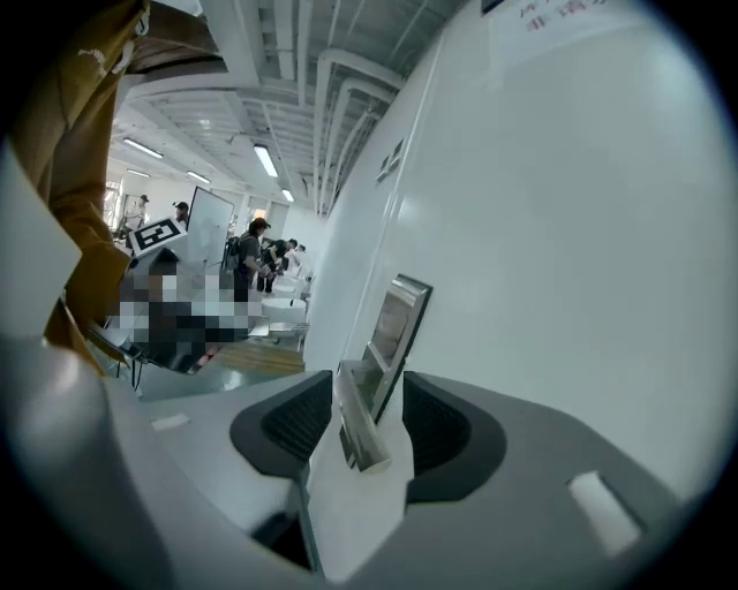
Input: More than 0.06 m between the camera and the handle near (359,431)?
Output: yes
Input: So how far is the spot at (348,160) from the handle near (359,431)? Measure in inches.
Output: approx. 92.6 in
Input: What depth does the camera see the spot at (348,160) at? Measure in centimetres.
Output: approx. 176.1 cm
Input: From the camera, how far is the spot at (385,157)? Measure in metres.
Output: approx. 0.549 m
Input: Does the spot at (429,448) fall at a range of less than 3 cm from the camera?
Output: no
